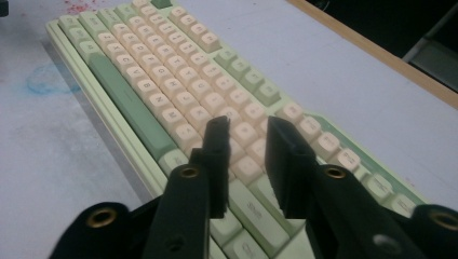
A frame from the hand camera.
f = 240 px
The space bar at (158, 142) — how wide is it in reality?
A) 5.0 centimeters
B) 2.8 centimeters
C) 8.8 centimeters
D) 1.6 centimeters
D
Now determine: the space bar at (158, 142) or the keyboard at (164, 78), which is farther from the camera?
A) the keyboard
B) the space bar
A
How far away does the Ctrl key at (242, 247) sit from the point where this was shot?
A) 3.9 centimeters
B) 13.2 centimeters
C) 24.4 centimeters
D) 7.2 centimeters
B
